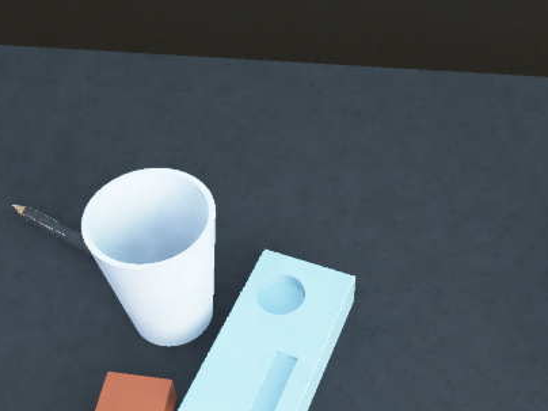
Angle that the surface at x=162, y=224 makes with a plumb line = 7 degrees
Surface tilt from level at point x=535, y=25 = 90 degrees
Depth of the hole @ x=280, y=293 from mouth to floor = 0.9 centimeters
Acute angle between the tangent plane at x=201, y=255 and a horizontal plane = 83 degrees
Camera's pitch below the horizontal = 48 degrees
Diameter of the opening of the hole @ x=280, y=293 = 2.7 centimeters
